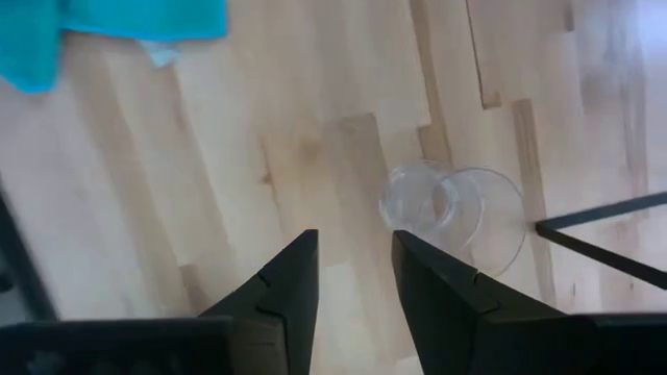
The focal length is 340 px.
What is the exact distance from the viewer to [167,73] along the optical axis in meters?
0.240

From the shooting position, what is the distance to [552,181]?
28.9cm

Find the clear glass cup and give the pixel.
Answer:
[453,213]

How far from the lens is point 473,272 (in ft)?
0.256

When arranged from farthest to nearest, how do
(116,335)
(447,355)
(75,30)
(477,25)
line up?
(477,25) → (75,30) → (447,355) → (116,335)

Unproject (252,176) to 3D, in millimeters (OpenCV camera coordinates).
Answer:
(-61, -7, 259)

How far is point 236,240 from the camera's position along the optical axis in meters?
0.266

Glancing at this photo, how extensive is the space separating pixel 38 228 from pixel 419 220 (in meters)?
0.290

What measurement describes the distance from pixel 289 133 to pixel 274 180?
0.038m

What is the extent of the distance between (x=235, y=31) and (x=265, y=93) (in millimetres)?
47

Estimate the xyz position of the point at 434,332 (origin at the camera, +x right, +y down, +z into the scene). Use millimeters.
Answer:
(23, 34, 78)

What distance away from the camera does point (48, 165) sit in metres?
0.241

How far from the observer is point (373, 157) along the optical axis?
268 mm

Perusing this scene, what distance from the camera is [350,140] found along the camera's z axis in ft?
0.864

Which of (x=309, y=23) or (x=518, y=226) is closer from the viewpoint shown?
(x=309, y=23)

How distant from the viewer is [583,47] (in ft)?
0.893

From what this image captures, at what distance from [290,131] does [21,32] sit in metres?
0.175

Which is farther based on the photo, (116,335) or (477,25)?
(477,25)
